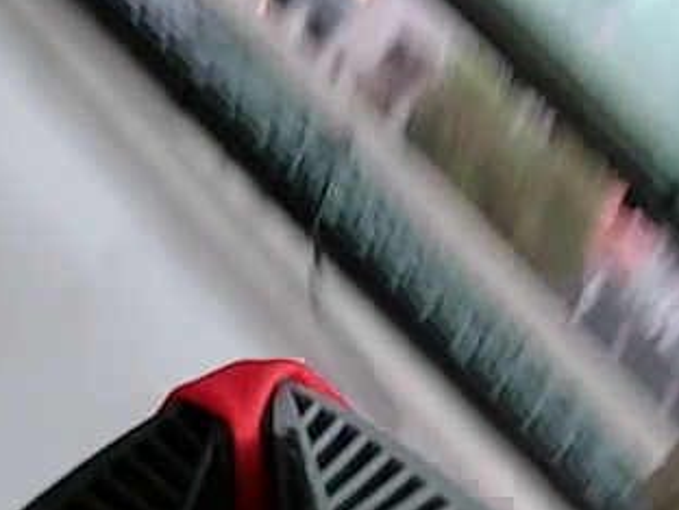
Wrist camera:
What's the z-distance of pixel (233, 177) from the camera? Roughly 536 millimetres.
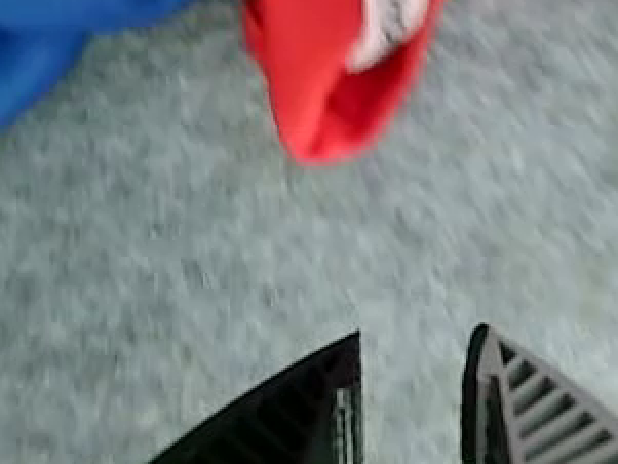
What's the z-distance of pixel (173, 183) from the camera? Roughly 170 millimetres.
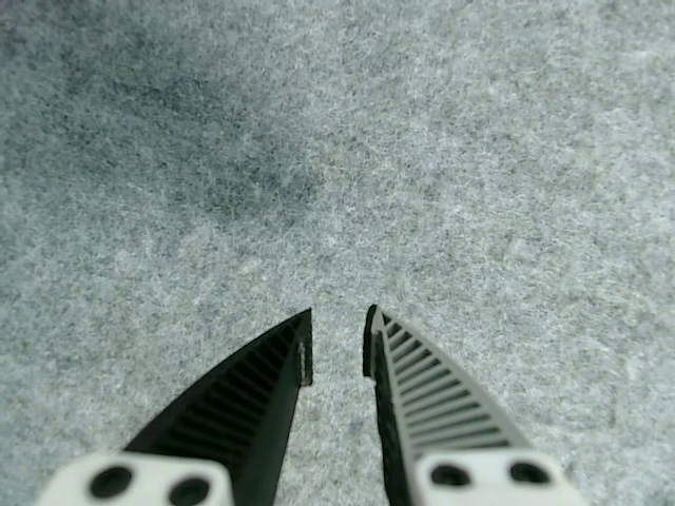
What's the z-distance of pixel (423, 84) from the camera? Roughly 151 millimetres.
